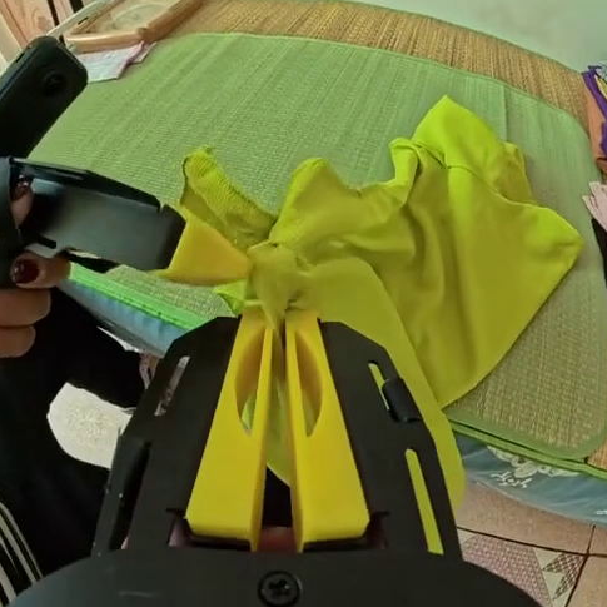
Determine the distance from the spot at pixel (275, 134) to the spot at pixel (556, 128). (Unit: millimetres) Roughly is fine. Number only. 449
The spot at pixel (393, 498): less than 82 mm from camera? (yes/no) yes
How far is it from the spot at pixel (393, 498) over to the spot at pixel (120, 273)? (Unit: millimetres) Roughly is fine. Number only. 363
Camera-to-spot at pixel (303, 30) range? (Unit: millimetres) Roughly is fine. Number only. 573
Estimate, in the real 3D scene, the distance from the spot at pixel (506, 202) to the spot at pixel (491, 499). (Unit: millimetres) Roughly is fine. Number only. 600
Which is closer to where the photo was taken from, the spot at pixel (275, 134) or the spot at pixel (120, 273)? spot at pixel (120, 273)
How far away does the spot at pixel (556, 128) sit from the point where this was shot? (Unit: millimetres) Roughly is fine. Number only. 444
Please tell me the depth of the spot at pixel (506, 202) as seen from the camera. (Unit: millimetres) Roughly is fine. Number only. 329
